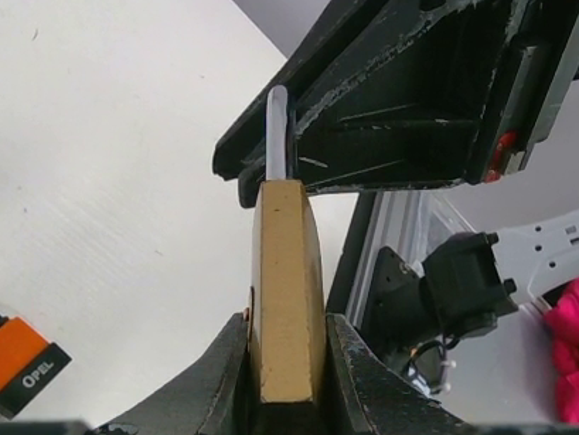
Q1. How far does the camera sit from the spot at pixel (153, 87)?
A1. Approx. 20.5 in.

Q2. Estimate, in the real 3D scene, the distance from the spot at pixel (545, 179) to the spot at pixel (499, 211).
A2. Approx. 3.3 in.

Q3. What's the distance to the spot at pixel (499, 211) from the camera position?
A3. Approx. 33.1 in.

